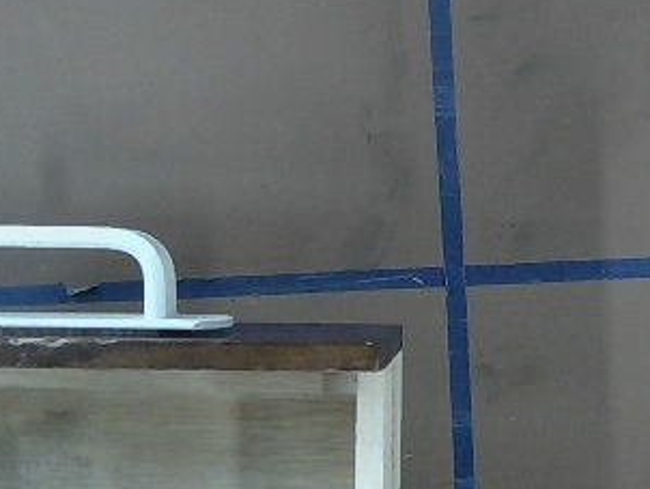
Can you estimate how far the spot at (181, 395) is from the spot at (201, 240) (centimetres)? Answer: about 12.9 centimetres
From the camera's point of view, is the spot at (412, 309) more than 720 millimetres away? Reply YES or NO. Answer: NO
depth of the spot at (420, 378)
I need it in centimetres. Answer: about 48.5 centimetres
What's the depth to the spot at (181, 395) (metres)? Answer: about 0.380 metres
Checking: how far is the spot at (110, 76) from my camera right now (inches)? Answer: about 19.4 inches
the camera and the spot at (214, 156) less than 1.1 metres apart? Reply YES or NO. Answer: YES
